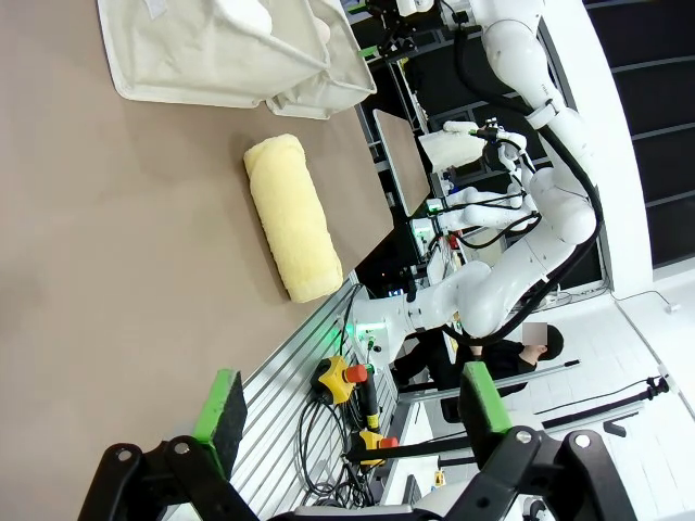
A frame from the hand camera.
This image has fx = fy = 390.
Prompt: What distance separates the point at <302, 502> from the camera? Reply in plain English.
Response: The range from the camera to the point at <302, 502> is 24.6 in.

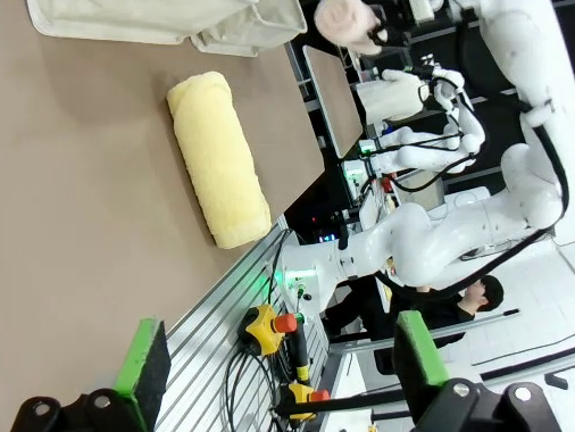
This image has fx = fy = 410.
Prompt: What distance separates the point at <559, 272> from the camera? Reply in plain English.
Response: The range from the camera to the point at <559, 272> is 151.7 in.

